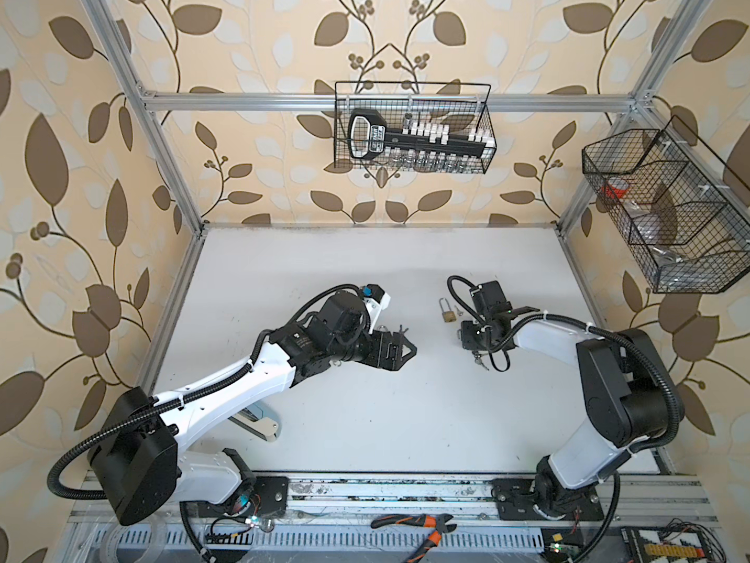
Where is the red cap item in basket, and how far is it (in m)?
(616, 186), 0.885 m
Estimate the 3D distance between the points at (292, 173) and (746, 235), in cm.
99.0
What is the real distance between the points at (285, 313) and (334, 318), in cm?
13.9
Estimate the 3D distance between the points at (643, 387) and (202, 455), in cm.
62.5
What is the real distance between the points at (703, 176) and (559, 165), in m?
0.390
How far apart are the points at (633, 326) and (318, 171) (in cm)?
92.2
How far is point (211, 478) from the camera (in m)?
0.571
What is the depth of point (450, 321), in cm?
100.9
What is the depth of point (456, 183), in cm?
115.0
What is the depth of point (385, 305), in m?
0.734
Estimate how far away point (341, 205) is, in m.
1.214
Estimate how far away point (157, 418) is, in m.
0.440
